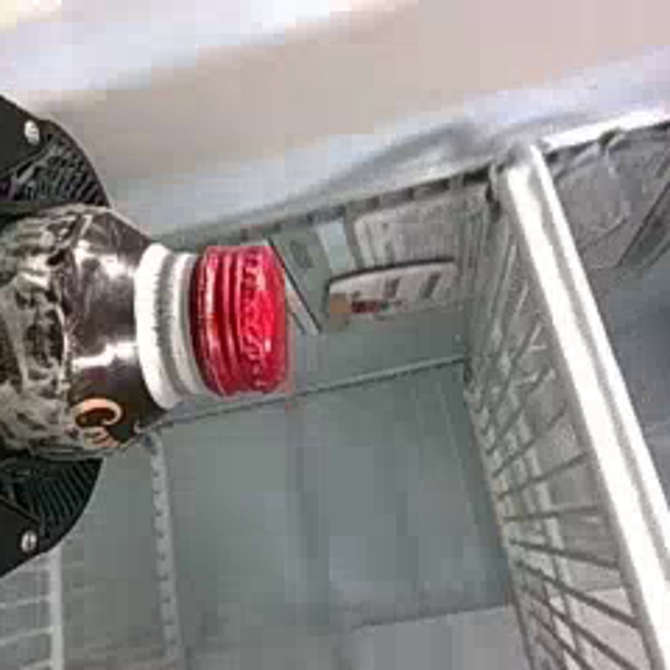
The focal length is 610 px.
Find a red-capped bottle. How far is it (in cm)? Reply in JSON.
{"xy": [9, 336], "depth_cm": 13.0}
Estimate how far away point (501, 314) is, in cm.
31.3
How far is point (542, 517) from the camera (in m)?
0.301
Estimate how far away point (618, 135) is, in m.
0.223
